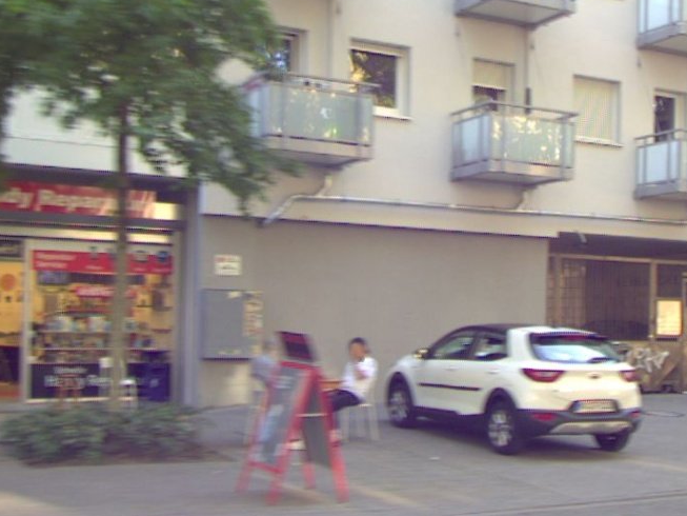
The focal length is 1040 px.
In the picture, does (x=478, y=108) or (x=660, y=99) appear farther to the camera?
(x=660, y=99)

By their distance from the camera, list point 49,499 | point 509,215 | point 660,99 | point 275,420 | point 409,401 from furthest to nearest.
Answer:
1. point 660,99
2. point 509,215
3. point 409,401
4. point 275,420
5. point 49,499

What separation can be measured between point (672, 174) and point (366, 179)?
278 inches

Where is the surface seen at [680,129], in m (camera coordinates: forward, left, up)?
(20.60, -6.71, 2.45)

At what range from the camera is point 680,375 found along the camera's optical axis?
2083 cm

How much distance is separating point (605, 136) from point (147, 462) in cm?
1271

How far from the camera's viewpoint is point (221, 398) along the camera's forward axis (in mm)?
16031

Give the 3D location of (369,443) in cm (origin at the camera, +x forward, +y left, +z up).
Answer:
(1178, -31, -205)

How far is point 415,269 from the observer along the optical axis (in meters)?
18.0

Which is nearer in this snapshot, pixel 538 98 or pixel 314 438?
pixel 314 438

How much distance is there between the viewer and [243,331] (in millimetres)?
16162

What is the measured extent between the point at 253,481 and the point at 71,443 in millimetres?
2488

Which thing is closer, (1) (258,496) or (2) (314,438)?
(1) (258,496)

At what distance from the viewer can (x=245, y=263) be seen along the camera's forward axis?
54.2 ft

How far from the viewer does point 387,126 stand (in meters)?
17.5

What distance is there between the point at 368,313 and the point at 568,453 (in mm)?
6427

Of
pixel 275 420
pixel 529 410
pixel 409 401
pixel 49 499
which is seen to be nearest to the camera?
pixel 49 499

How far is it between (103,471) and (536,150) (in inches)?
415

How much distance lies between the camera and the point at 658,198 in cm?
2019

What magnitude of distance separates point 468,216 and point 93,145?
258 inches

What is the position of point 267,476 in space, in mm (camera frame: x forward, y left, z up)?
(9468, 695, -1935)

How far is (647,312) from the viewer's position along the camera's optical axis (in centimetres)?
2060

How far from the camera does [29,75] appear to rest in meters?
9.46
